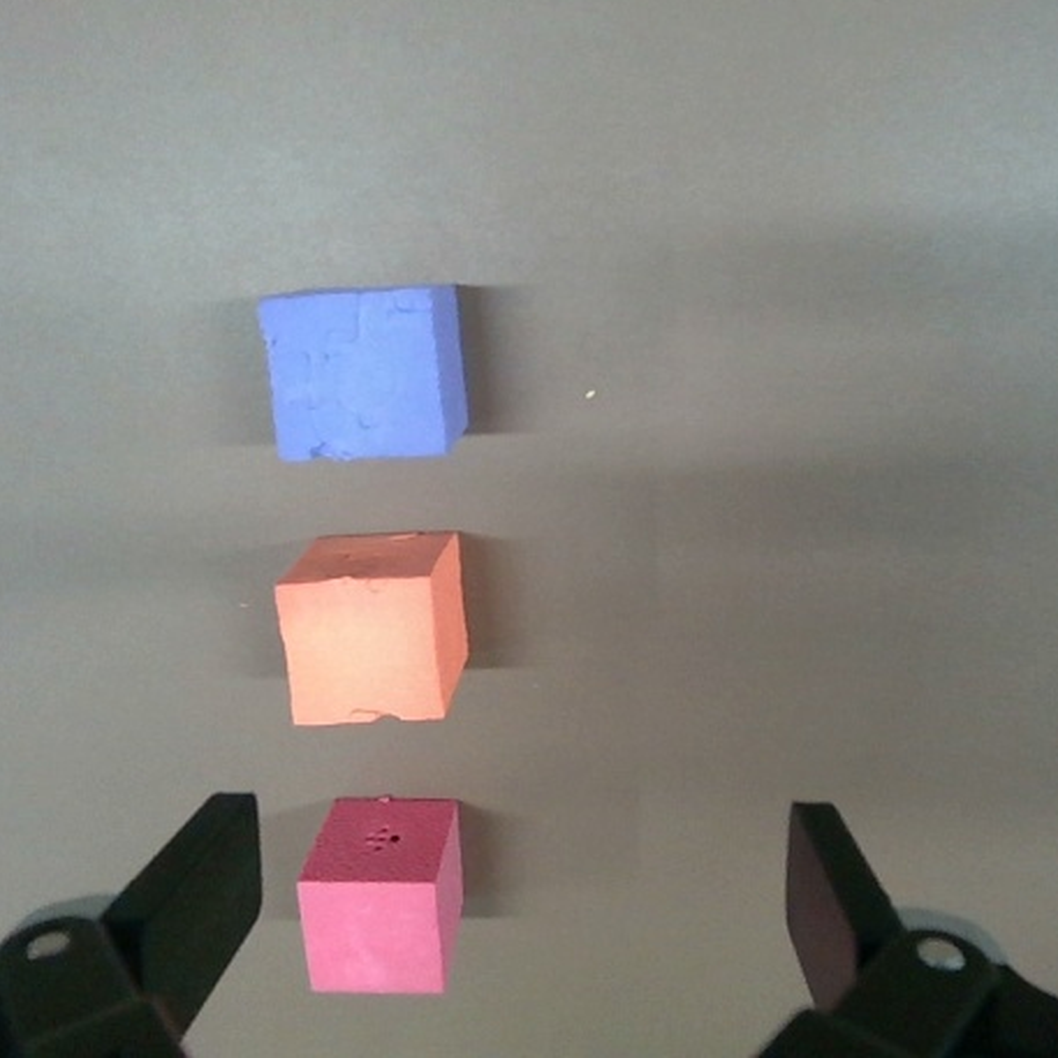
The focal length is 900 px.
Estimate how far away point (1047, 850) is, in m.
0.434
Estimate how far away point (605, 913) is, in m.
0.450
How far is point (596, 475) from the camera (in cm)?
38.6
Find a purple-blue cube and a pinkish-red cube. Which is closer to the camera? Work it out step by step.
Purple-blue cube: pixel (366, 376), depth ≈ 31.8 cm
Pinkish-red cube: pixel (383, 897), depth ≈ 38.2 cm
Depths: 31.8 < 38.2
Answer: purple-blue cube
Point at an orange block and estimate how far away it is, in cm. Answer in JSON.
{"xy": [373, 628], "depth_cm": 34.5}
